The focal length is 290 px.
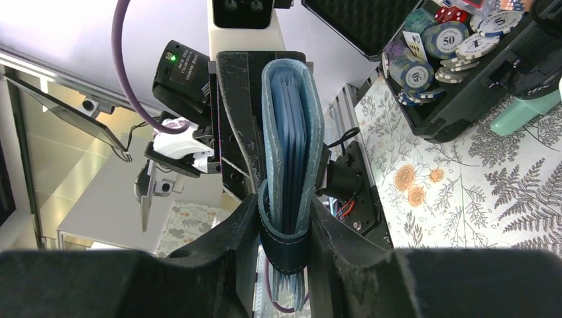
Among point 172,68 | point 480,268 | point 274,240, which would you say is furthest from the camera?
point 172,68

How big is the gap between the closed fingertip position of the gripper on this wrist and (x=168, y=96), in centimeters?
19.0

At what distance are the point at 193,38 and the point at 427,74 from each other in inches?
20.50

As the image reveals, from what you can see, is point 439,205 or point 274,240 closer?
point 274,240

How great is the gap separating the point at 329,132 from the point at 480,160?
41.0 cm

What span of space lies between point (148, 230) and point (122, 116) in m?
1.54

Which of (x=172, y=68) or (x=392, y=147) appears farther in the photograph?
(x=392, y=147)

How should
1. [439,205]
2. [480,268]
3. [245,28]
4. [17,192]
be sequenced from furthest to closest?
[17,192], [439,205], [245,28], [480,268]

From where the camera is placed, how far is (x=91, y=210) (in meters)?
2.04

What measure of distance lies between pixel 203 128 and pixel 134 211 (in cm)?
208.6

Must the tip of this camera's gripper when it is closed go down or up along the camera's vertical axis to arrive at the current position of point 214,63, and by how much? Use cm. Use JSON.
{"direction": "up", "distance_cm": 8.9}

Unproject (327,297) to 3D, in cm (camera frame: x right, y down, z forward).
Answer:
(1.0, 3.1, 6.6)

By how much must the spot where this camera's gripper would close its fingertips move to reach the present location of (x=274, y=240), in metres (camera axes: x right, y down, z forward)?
(-0.003, 0.014, -0.031)

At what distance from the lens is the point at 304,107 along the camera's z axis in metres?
0.12

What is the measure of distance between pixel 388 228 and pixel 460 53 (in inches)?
9.56

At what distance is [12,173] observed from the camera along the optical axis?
2960mm

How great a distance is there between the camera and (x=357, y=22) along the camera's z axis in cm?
51.3

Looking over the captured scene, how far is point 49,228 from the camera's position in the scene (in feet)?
12.99

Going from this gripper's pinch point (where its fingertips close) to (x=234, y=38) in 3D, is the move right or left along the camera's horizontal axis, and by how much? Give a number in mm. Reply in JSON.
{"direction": "left", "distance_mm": 35}

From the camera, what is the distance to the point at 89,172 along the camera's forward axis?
319.9 centimetres

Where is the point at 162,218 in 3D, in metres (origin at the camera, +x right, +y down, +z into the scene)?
(-0.934, 0.436, 2.193)

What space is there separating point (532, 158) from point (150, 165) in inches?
27.06

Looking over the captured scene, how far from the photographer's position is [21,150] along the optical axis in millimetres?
2771

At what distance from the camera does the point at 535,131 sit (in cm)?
27.6

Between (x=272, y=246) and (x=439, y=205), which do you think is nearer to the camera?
(x=272, y=246)

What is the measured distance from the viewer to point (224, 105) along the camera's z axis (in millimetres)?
192

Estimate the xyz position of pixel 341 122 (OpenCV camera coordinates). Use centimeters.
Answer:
(13.6, -9.4, 67.6)
